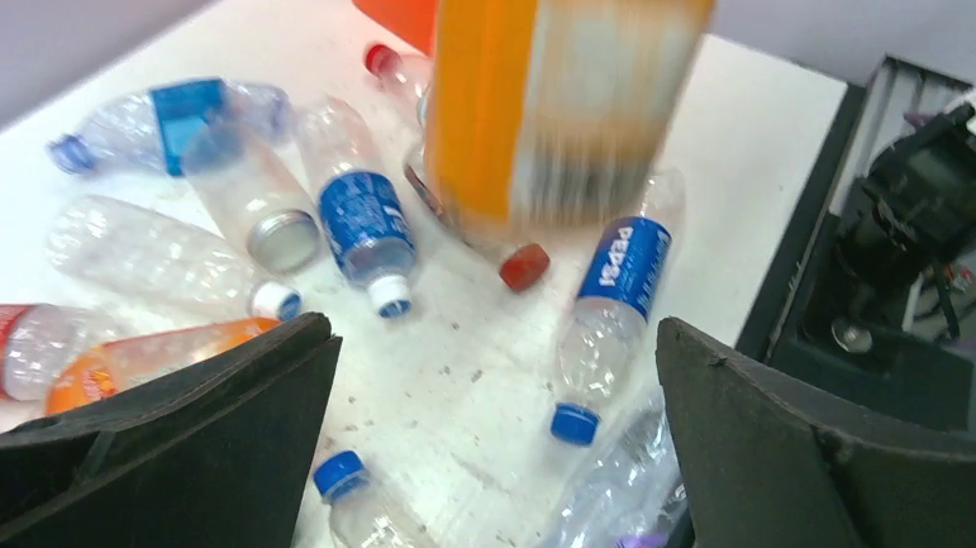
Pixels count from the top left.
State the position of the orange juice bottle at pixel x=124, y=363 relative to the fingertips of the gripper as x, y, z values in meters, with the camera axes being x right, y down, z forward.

(-0.238, 0.046, 0.191)

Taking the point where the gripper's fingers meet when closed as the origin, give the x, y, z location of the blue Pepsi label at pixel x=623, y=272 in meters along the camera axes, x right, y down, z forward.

(0.086, -0.011, 0.246)

